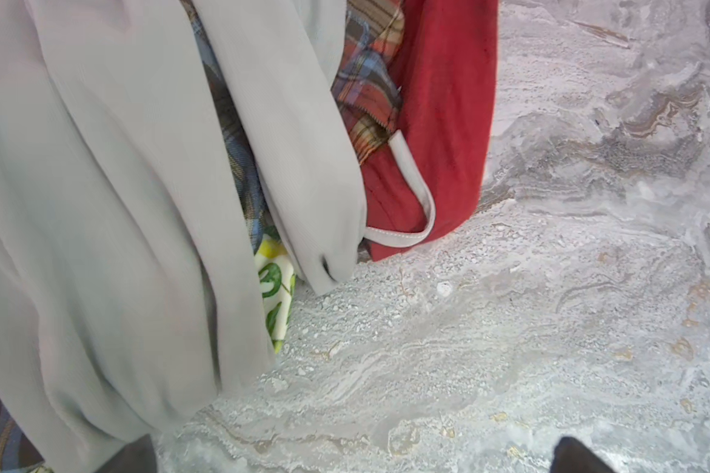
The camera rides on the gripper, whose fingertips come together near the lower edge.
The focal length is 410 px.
Range to the grey garment @ [31, 99]? Use cm. Leave out the unit.
16.4
So is the grey garment @ [31, 99] left of the fingers, or right of them?
left
In the wrist image, what vertical offset does the grey garment @ [31, 99] have from the end effector's pointing axis? Use cm.
up 5.7
